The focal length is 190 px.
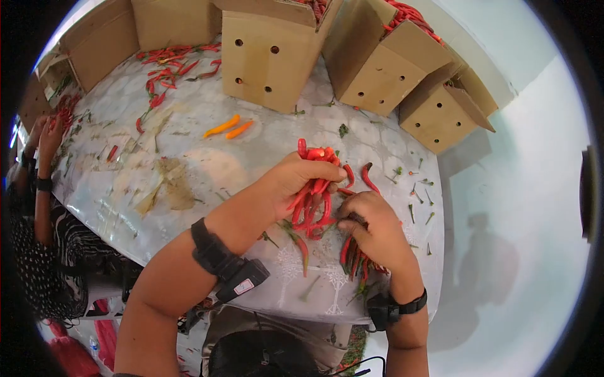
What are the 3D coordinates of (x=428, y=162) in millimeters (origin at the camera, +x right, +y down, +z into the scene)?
(346, -86, 439)

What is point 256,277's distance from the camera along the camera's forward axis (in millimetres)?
206

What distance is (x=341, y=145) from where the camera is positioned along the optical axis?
0.364 m

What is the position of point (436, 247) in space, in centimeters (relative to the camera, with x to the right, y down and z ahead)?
(31.2, 12.3, 35.4)

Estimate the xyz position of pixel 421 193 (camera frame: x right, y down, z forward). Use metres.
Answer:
(0.277, -0.002, 0.388)

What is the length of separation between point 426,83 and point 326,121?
0.253m

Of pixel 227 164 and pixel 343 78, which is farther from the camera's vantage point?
pixel 343 78

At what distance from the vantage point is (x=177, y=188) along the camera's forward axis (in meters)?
0.243

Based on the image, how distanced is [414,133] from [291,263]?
0.455 meters

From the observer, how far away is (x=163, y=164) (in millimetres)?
252

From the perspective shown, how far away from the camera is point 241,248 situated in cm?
20.9

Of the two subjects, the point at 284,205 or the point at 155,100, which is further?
the point at 155,100

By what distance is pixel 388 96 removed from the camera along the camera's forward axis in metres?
0.375

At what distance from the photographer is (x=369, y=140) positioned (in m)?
0.394

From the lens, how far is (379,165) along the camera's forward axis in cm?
37.8

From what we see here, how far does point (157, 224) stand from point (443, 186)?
1023mm

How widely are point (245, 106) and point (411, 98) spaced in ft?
1.232

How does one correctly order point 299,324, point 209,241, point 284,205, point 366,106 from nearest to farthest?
point 209,241 < point 284,205 < point 299,324 < point 366,106

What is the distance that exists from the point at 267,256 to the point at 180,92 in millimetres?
369

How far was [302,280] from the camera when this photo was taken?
261mm

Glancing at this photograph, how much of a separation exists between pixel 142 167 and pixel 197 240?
0.646 feet

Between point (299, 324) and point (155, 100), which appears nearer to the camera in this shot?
point (155, 100)

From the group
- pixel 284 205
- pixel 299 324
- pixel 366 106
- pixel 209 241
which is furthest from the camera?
pixel 366 106
